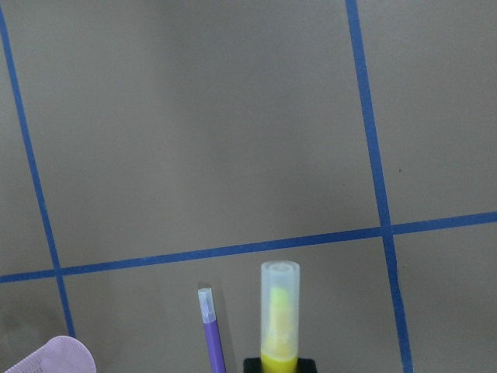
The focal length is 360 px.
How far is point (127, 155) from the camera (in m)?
0.41
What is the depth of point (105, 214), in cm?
42.8
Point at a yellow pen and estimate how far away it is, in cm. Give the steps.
Position in the image: (280, 276)
Opposite edges: (261, 317), (298, 317)
Apparent size = 298 - 261 = 37 px
Actual size ≈ 1.5 cm
Depth = focal length * actual size / apparent size = 360 * 1.5 / 37 = 14.6 cm
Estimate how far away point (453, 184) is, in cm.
33.9
